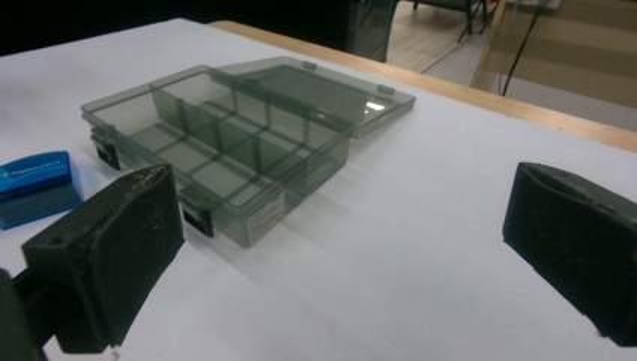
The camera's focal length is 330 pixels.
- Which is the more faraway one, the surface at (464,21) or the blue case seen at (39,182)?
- the surface at (464,21)
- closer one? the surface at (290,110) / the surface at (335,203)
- the surface at (335,203)
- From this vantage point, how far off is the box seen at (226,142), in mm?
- 283 mm
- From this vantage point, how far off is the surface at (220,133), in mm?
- 282 mm
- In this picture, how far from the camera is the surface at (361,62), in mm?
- 533 mm
